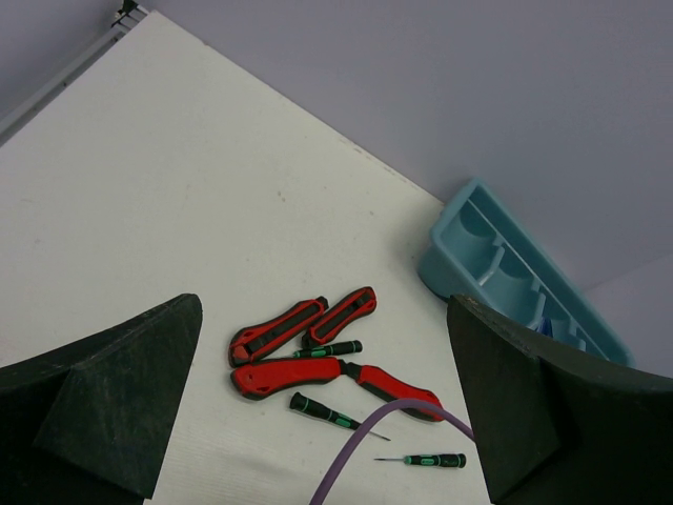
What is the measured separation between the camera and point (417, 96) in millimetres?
726

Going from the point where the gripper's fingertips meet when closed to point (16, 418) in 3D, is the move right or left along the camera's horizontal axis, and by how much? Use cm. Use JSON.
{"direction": "left", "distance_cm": 4.6}

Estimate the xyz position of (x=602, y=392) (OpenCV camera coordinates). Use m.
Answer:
(0.041, 0.021, 0.063)

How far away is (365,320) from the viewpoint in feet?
1.944

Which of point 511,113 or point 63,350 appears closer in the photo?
point 63,350

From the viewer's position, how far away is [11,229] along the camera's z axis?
387 mm

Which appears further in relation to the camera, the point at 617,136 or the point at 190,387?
the point at 617,136

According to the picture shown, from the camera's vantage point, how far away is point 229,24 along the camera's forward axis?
0.671m

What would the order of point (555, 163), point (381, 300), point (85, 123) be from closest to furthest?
point (85, 123) → point (381, 300) → point (555, 163)

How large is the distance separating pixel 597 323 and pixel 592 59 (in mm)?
513

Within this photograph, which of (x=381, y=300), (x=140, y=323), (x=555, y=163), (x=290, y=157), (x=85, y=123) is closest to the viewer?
(x=140, y=323)

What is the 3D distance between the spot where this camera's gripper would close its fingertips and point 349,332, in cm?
42.4

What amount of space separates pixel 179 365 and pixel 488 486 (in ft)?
0.322

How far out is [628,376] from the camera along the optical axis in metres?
0.073

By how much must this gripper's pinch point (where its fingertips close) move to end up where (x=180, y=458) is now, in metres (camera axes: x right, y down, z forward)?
(-0.140, 0.167, 0.224)

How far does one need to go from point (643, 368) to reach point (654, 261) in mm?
261

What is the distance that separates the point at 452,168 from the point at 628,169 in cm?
33.2

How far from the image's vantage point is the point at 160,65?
608 millimetres

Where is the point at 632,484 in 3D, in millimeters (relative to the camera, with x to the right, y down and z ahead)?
(44, 34, 61)

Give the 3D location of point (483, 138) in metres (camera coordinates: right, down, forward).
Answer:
(0.271, -0.226, 0.771)

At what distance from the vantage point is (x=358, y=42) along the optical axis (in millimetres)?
671

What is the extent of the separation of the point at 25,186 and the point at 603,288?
1178 mm

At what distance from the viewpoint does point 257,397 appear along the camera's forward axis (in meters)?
0.430

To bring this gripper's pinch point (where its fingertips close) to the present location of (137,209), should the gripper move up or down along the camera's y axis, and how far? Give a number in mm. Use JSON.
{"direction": "up", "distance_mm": 72}

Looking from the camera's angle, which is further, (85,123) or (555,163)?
(555,163)

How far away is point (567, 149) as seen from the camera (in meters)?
0.768

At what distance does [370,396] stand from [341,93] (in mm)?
520
